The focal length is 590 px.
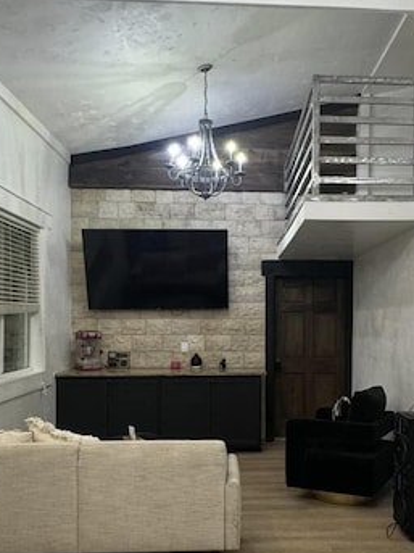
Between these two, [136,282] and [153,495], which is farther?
[136,282]

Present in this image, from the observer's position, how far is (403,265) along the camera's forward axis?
16.9 feet

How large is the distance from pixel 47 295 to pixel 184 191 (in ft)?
7.12

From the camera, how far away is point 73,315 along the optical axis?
7.49 m

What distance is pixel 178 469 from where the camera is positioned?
3309 mm

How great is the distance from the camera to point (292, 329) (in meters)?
7.51

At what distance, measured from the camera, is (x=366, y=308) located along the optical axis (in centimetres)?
665

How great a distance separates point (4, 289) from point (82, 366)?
1.95m

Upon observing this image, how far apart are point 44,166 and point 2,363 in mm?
2207

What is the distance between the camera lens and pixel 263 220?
7520mm

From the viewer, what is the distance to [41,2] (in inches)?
157

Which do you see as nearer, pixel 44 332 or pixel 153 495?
pixel 153 495

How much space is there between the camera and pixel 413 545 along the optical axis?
376 cm

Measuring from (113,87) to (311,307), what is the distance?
3.52 m

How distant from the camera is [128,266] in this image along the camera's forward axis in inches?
290

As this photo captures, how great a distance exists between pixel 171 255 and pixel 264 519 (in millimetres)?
3776

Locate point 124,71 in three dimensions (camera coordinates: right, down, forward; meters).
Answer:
(-0.68, -1.73, 5.42)

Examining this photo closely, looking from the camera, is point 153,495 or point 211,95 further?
point 211,95

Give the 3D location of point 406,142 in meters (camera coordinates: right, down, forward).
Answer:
(1.59, -1.03, 4.69)

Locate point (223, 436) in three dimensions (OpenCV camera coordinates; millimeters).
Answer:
(203, 1837, 6607)

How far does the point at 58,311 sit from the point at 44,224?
3.49 feet
